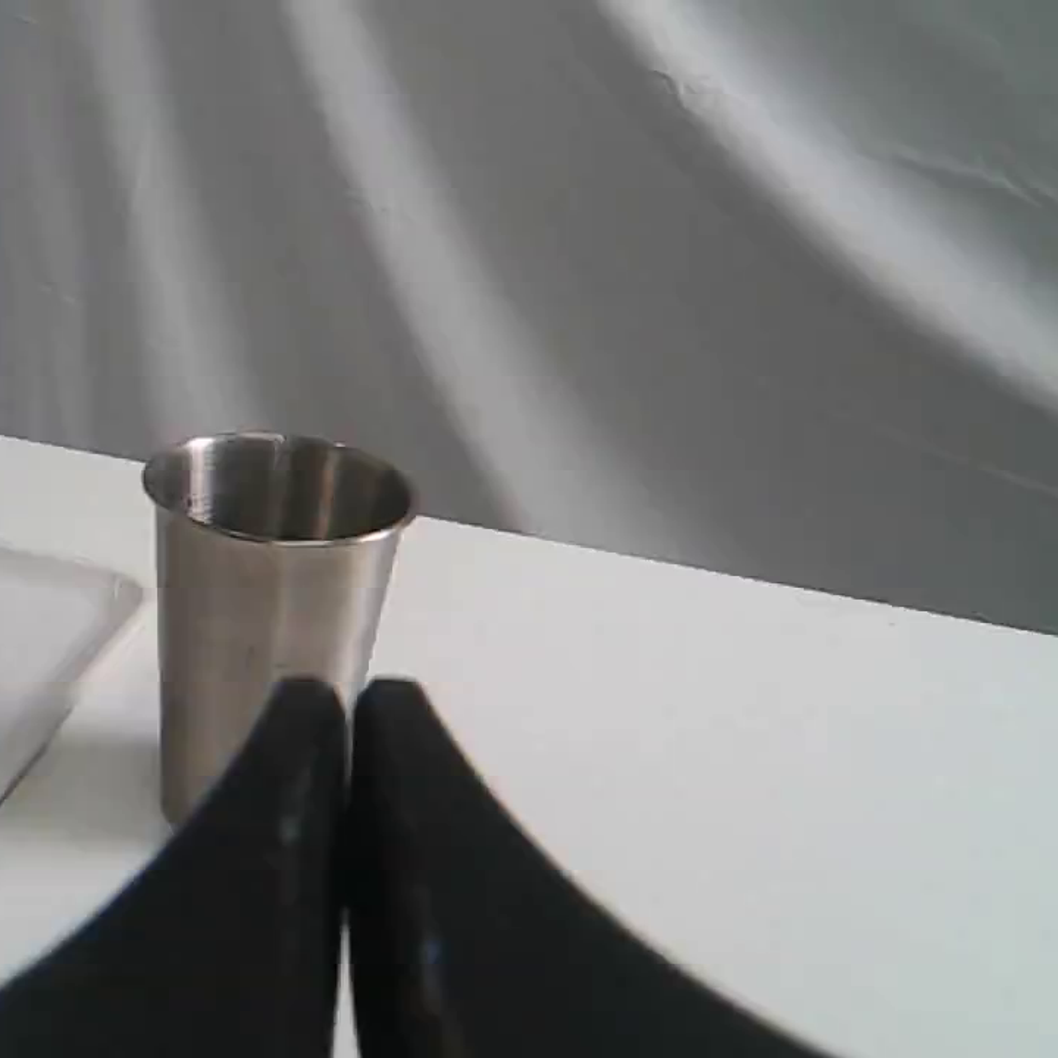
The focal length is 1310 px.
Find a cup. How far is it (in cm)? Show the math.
Pixel: (284, 509)
Edge pixels: (158, 630), (378, 617)
Size in the image = sqrt((378 - 158)**2 + (630 - 617)**2) = 220 px
True size ~ 7.5 cm
Distance = focal length * true size / size in the image = 1310 * 7.5 / 220 = 44.7 cm
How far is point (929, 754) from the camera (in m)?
0.60
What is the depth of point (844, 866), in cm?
50.7
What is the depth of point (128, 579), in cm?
62.8
